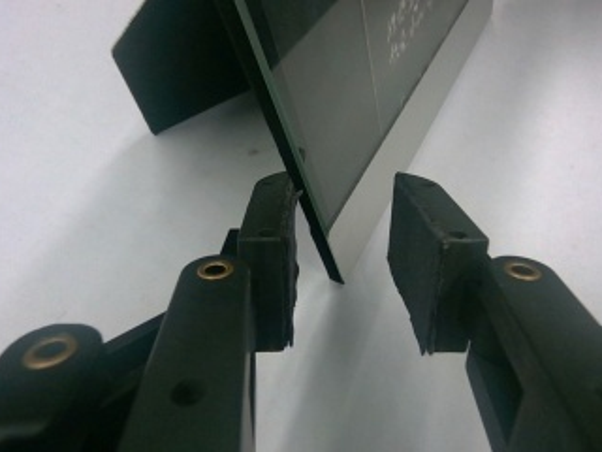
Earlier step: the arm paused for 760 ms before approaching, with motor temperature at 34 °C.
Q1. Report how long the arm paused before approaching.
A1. 760 ms

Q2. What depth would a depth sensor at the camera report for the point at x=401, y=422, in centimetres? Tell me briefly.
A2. 11.3 cm from the camera.

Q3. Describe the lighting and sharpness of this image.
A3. The lighting is dim with soft shadows, and the image is slightly blurry.

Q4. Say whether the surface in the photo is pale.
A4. Yes, it is.

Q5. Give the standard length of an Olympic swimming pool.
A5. 50 metres

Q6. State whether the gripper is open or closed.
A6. The gripper is open, with a gap between its two jaws.

